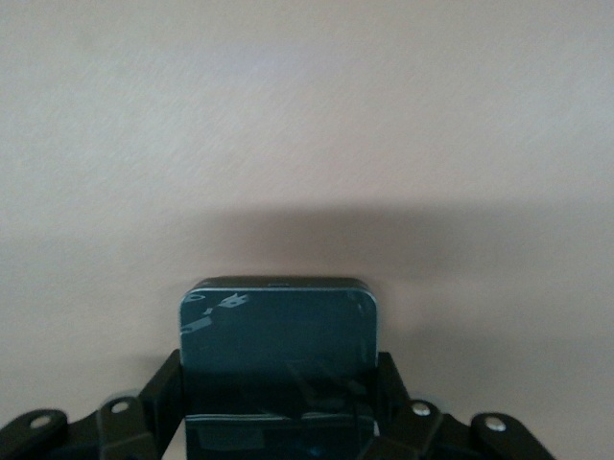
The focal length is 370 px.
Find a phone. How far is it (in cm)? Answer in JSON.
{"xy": [280, 349], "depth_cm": 13.8}
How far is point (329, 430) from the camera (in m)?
0.14
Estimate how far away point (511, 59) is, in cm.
15.0
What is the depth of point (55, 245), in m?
0.15
